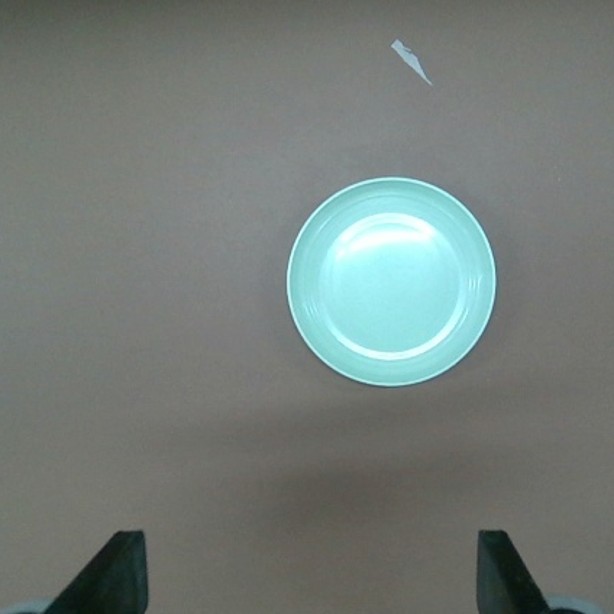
how far do my fingers have to go to hit the green plate @ (391, 281), each way
Report lengths in inches. 2.0 in to the right; 3.0 in up; 15.5 in forward
